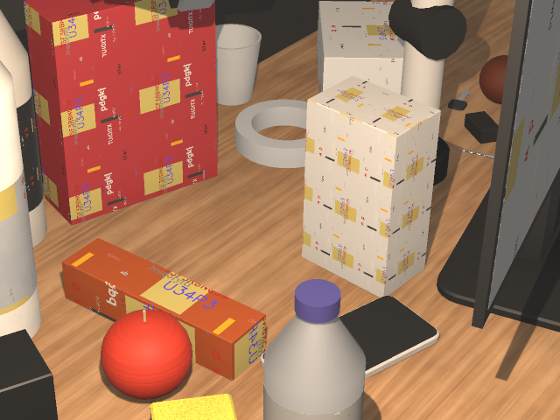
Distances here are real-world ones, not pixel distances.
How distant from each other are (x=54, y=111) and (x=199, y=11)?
16.7 centimetres

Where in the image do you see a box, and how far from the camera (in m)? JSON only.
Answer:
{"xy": [122, 101], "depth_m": 1.115}

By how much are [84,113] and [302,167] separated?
0.261 meters

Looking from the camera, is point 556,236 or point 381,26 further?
point 381,26

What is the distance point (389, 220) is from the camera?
1.012m

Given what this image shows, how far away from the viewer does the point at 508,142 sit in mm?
741

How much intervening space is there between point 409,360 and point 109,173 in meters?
0.356

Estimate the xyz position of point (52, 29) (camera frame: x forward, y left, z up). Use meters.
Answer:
(1.035, 0.200, 0.159)

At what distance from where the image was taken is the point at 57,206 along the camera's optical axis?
3.829 ft

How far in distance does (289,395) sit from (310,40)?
821 millimetres

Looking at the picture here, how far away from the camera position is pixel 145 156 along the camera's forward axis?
1.163m

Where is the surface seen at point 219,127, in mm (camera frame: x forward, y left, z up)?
(1320, 68, 93)

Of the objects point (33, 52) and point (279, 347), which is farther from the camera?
point (33, 52)

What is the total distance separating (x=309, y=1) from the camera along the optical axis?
2027 mm

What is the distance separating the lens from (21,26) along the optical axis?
150.2cm

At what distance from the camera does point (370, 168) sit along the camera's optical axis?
1002mm

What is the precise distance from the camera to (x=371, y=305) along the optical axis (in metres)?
1.038
